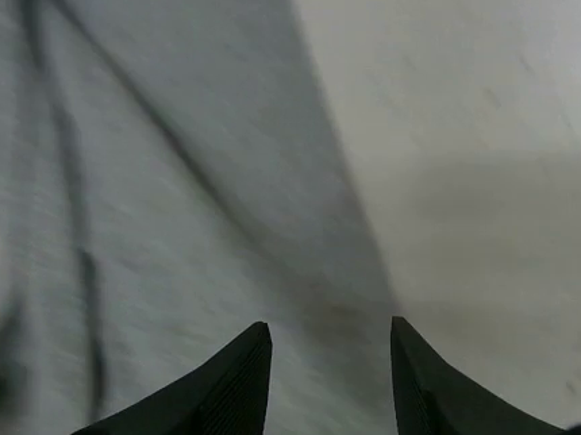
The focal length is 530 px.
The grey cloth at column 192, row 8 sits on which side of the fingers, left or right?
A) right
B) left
B
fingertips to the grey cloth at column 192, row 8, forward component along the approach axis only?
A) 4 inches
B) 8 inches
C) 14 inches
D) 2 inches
A
